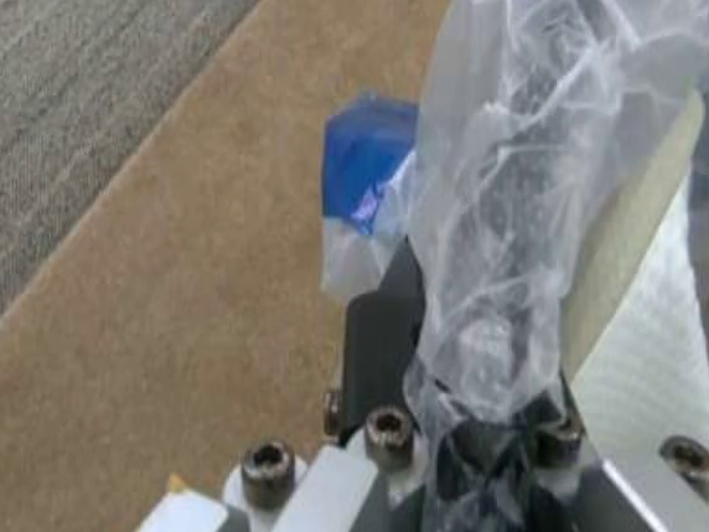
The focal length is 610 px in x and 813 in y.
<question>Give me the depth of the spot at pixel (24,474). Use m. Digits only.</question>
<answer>0.450</answer>
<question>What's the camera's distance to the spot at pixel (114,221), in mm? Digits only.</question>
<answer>553</answer>
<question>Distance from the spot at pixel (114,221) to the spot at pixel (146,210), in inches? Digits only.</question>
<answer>1.1</answer>
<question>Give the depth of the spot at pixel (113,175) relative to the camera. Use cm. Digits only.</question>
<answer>57.5</answer>
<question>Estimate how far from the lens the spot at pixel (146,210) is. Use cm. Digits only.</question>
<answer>56.4</answer>
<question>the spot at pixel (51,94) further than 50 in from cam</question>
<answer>no</answer>
